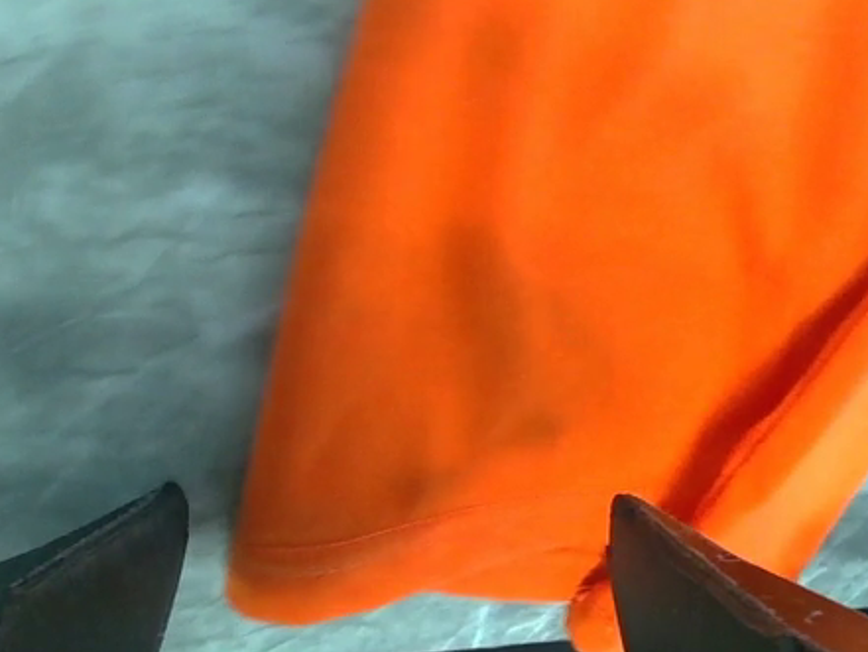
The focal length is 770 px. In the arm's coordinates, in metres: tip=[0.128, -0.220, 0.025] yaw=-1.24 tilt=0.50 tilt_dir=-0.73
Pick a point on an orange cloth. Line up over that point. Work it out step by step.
Orange cloth: at (668, 213)
Going straight down, the gripper lands at: (368, 470)
Gap right in the picture ≈ 0.066 m
Gap up in the picture ≈ 0.045 m
Picture right, in the arm's axes = (cos(yaw), sin(yaw)) = (cos(-1.24), sin(-1.24)) = (0.325, -0.946)
Picture up, in the arm's axes = (-sin(yaw), cos(yaw)) = (0.946, 0.325)
Move = gap right × picture right + gap up × picture up = 0.066 × (0.325, -0.946) + 0.045 × (0.946, 0.325) = (0.064, -0.048) m
Target = tip + move = (0.128, -0.220) + (0.064, -0.048) = (0.192, -0.268) m
Length of the move = √(0.064² + (-0.048)²) = 0.080 m
Lined up before the move (within 0.02 m)? 0.080 ≥ 0.02, so no
